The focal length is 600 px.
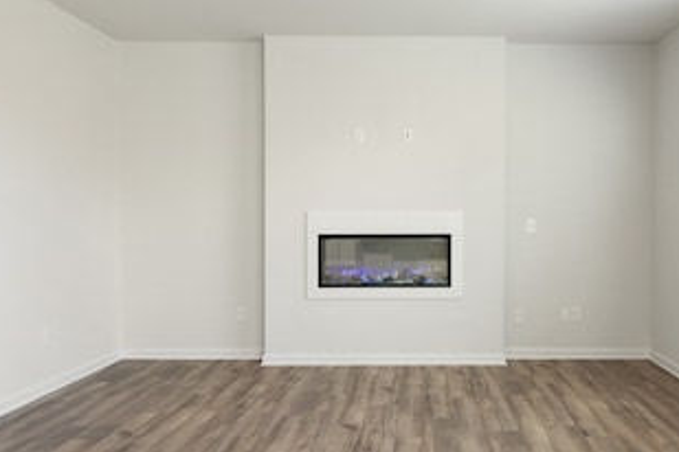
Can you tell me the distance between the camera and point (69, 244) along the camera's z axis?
15.6 feet

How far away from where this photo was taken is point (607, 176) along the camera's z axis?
485cm

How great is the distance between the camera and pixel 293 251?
5060 mm

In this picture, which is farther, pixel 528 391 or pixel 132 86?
pixel 132 86

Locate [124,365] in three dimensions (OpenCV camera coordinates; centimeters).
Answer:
(-172, 116, 522)

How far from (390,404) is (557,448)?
1189mm

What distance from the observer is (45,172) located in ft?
14.7

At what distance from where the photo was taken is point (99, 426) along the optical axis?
3661 millimetres

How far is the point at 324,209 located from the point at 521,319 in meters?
1.94

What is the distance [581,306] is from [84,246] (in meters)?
4.05

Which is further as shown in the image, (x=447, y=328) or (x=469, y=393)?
(x=447, y=328)

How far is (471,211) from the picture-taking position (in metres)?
4.86

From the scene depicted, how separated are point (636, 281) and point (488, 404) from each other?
6.70 ft

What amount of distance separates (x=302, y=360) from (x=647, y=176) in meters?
3.33

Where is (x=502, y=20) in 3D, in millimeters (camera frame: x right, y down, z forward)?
(1244, -1544, 4371)

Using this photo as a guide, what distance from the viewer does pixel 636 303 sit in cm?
481

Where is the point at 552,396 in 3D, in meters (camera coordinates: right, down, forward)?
(1.46, 1.16, 3.85)

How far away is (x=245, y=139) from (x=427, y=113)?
5.21 feet

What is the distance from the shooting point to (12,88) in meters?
4.16

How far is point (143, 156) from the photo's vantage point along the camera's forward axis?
214 inches
